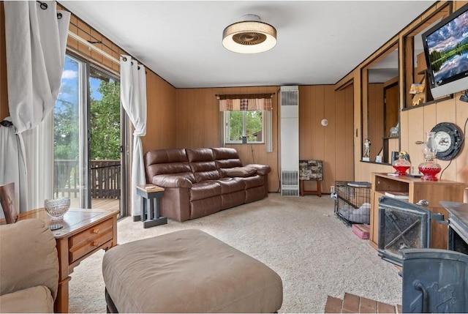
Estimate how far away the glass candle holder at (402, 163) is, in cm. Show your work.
Edges: (401, 151), (401, 175)
Physical size ≈ 24.8 cm
Apparent size = 175 − 151 = 24 px
Focal length ≈ 240 px
Depth = focal length × physical size / apparent size = 240 × 24.8 / 24 = 248.0 cm
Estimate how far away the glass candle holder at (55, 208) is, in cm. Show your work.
Edges: (44, 205), (70, 205)
Physical size ≈ 17.0 cm
Apparent size = 70 − 44 = 26 px
Depth = focal length × physical size / apparent size = 240 × 17.0 / 26 = 156.9 cm
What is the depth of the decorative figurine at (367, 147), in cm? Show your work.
Edges: (367, 138), (367, 157)
Physical size ≈ 31.0 cm
Apparent size = 157 − 138 = 19 px
Depth = focal length × physical size / apparent size = 240 × 31.0 / 19 = 391.6 cm
